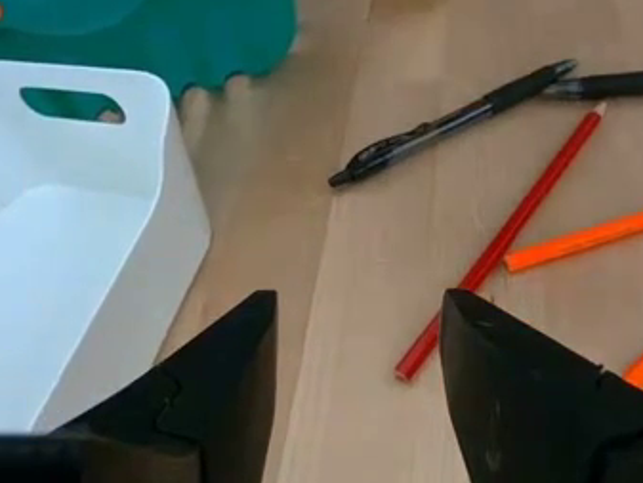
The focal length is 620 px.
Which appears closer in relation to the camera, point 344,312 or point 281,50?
point 344,312

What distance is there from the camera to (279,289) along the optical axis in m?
0.272

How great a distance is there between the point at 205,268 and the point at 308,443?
95 millimetres

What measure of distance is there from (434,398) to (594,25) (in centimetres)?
23.0

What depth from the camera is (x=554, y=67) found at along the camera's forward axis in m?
0.312

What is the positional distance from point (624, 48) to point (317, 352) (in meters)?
0.228

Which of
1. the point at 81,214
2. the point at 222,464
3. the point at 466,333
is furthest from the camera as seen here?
the point at 81,214

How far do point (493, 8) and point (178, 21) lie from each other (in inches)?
7.24

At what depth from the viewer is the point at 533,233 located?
268 mm

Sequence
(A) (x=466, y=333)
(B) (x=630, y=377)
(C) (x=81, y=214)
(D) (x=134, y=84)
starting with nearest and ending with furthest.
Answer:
(A) (x=466, y=333) < (B) (x=630, y=377) < (D) (x=134, y=84) < (C) (x=81, y=214)

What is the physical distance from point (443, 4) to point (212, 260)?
0.696ft

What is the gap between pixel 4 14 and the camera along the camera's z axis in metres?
0.266

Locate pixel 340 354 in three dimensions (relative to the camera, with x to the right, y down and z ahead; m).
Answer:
(0.007, 0.045, 0.251)

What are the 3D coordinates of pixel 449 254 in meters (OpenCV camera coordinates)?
(0.055, 0.005, 0.269)

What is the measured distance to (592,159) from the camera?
28.5 cm

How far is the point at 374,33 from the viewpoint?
362 mm

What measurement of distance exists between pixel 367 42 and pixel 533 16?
0.095 metres

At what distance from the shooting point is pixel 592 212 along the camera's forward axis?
268 millimetres

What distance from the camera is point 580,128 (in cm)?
29.0

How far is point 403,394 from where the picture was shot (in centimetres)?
23.7

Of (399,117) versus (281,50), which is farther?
(281,50)

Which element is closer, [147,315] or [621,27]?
[147,315]

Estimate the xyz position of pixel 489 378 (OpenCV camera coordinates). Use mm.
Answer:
(23, 19, 85)
